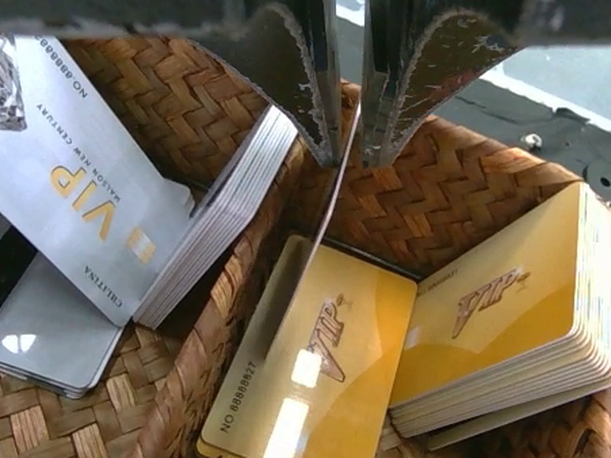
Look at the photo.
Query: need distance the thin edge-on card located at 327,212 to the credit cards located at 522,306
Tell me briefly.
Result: Straight line: 8.4 cm.
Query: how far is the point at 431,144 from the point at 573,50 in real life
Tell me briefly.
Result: roughly 23.3 cm
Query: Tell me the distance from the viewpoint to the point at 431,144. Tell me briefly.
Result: Estimated at 18.3 cm.
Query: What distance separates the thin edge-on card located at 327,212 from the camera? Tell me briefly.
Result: 21.8 cm or so.
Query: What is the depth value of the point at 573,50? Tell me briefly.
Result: 35.8 cm, roughly.
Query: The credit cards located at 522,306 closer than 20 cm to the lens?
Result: yep
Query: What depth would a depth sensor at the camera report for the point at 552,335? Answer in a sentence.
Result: Its depth is about 14.0 cm.
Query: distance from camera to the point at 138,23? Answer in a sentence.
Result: The camera is 3.4 cm from the point at 138,23.
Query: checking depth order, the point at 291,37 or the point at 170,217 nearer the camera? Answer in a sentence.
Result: That's the point at 291,37.
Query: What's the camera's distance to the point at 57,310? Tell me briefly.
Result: Roughly 19.2 cm.
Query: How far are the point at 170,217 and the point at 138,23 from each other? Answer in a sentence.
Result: It's about 18.8 cm.
